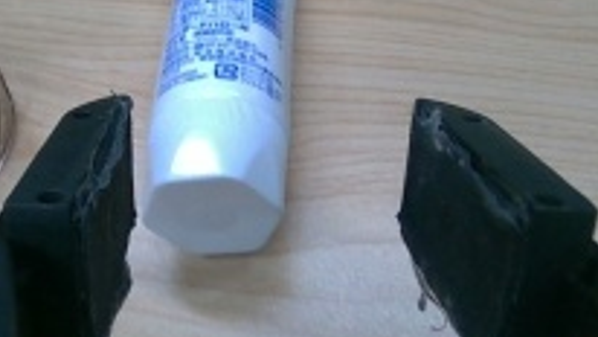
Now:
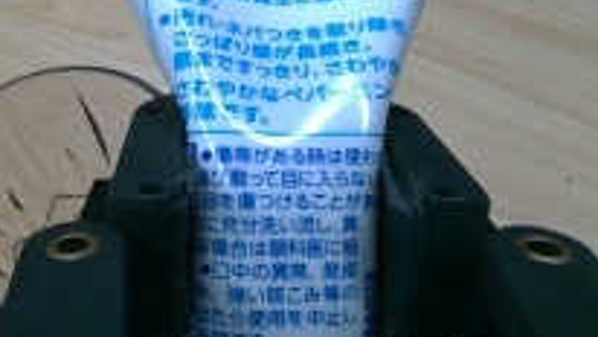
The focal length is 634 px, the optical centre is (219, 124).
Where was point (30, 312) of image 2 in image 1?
on the gripper
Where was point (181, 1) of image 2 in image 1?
moved
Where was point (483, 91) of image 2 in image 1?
out of view
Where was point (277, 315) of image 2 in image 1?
moved
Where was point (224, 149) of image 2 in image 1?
moved
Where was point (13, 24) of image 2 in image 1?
out of view
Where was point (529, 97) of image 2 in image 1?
out of view
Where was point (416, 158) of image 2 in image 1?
on the gripper
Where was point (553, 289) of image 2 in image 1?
on the gripper
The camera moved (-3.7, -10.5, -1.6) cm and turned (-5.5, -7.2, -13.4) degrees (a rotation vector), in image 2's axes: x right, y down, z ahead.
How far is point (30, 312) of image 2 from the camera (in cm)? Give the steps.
Match in image 1: it moves with the camera, so can't triangulate
Depth by eye ~ 6.0 cm
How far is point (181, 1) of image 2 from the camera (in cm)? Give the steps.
Match in image 1: it moved, so can't triangulate
Depth by eye ~ 8.6 cm
